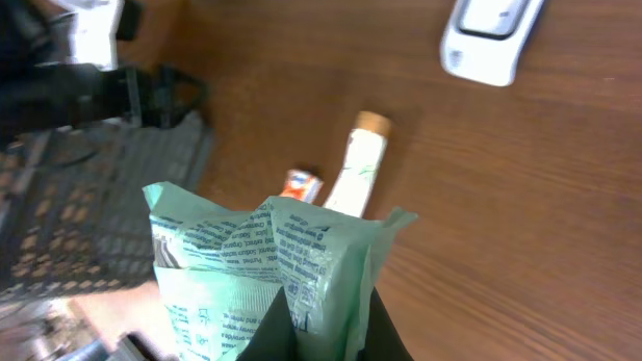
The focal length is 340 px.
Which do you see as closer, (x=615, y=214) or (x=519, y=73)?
(x=615, y=214)

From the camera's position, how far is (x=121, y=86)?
0.345 metres

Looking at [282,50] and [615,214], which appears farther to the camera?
[282,50]

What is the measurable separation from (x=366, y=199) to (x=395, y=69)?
21.0 centimetres

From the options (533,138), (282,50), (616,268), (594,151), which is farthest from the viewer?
(282,50)

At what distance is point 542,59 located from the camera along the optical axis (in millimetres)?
419

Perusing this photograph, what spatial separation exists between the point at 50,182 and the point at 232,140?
29.6 cm

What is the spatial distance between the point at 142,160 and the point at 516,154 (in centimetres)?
54.2

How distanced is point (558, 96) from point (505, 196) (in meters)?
0.136

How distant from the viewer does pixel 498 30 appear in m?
0.387

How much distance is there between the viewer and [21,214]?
0.412 metres

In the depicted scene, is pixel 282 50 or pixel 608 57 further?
pixel 282 50

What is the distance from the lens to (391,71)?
52.3 centimetres

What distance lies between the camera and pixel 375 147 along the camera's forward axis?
18.04 inches

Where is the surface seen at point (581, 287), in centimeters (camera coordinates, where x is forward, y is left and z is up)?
(33.9, -26.5, -10.9)

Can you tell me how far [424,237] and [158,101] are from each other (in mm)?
347

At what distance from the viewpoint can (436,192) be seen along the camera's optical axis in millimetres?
437

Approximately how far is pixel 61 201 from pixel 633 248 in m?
0.668

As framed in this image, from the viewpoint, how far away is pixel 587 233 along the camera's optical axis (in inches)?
13.74

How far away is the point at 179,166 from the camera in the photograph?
24.14 inches

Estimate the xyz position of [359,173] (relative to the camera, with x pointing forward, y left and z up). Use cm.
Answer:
(45.2, -5.2, 1.0)

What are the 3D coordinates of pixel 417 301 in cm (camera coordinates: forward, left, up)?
(41.1, -11.8, -14.8)

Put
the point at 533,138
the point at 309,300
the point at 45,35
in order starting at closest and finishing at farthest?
1. the point at 309,300
2. the point at 45,35
3. the point at 533,138
